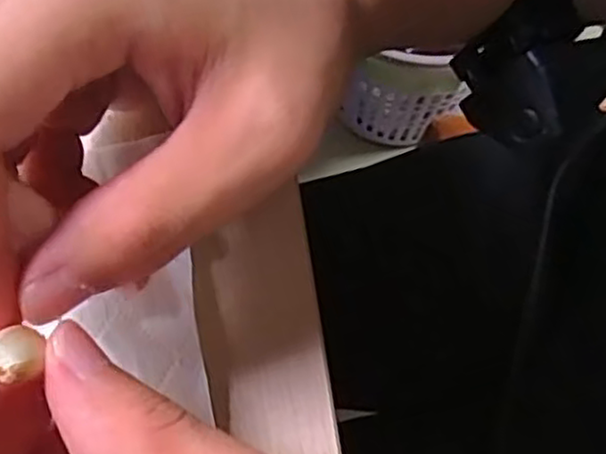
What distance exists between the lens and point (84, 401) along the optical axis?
0.412 ft

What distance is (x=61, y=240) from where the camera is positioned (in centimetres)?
13.1

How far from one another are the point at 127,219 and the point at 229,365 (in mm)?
61

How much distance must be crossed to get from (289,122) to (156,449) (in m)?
0.064

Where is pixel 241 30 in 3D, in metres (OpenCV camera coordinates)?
(-0.012, -0.040, 0.140)

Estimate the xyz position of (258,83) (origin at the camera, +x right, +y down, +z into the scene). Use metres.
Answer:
(-0.009, -0.029, 0.139)

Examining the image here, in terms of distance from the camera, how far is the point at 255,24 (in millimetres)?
142

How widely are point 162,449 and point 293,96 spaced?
0.226ft

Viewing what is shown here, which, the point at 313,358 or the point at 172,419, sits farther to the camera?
the point at 313,358

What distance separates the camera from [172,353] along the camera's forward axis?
17.1cm

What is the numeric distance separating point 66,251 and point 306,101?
0.181ft

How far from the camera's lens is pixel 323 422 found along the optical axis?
177 mm

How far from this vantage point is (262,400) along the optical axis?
178 millimetres

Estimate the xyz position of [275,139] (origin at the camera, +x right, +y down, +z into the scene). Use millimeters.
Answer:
(-5, -17, 138)

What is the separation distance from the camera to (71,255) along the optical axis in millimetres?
131

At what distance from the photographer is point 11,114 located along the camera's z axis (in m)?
0.118

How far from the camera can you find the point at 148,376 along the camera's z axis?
17.2cm

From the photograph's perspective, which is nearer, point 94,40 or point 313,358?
point 94,40

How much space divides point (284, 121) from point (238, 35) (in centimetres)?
2.0
